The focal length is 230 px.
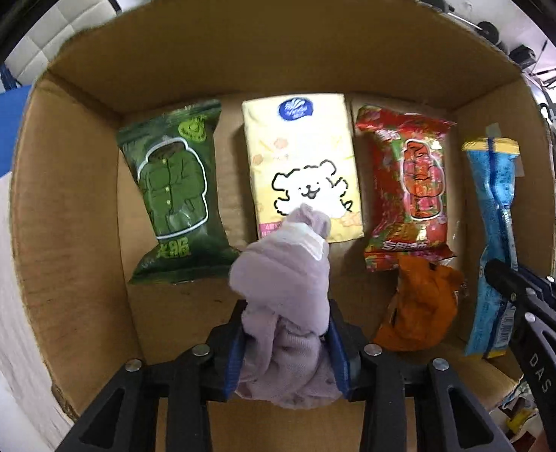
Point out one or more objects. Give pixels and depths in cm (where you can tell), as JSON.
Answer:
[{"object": "yellow tissue pack", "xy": [302, 165], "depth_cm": 12.3}, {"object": "green packet", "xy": [173, 203], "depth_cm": 11.9}, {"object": "cardboard box", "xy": [67, 222]}, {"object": "blue packet", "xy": [494, 229]}, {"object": "orange packet", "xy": [419, 305], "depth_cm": 12.5}, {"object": "red packet", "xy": [407, 192], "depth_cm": 13.4}]

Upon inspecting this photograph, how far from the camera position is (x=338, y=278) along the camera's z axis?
0.17 m

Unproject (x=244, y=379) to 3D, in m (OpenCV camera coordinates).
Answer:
(-0.015, 0.066, 0.084)

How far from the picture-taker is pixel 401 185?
134mm

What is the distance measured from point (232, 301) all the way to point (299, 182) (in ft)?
0.33

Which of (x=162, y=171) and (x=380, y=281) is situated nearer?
(x=162, y=171)

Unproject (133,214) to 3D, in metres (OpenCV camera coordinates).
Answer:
(-0.117, -0.011, 0.161)

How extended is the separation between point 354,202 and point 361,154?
0.06m

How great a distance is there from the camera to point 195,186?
4.84 inches

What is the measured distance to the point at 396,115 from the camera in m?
0.14

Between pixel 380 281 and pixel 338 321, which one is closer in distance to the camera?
pixel 338 321

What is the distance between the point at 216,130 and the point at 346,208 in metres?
0.11

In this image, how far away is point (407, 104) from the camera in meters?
0.17

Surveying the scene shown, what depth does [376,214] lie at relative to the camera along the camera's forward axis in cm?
15.8

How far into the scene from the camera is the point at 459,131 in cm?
16.0

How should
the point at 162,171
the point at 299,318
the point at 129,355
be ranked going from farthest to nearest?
the point at 129,355, the point at 162,171, the point at 299,318

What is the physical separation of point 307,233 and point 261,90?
12.8 cm

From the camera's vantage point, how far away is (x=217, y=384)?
5.9cm
